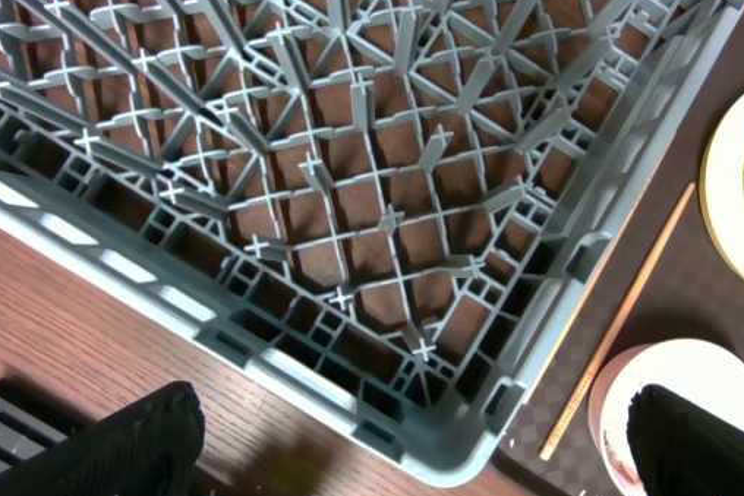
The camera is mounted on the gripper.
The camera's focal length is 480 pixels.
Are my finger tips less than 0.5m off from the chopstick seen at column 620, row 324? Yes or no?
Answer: yes
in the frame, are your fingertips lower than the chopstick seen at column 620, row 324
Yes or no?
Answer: yes
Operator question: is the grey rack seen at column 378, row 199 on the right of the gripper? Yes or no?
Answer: no
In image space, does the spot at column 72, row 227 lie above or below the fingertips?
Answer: above
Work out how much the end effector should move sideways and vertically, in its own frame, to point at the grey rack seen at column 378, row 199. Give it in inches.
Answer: 0.9in left, 2.1in down
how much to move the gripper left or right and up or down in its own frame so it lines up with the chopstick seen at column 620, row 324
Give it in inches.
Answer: 6.1in right, 5.4in down
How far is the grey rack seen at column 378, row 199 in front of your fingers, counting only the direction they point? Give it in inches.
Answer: around 10.1in
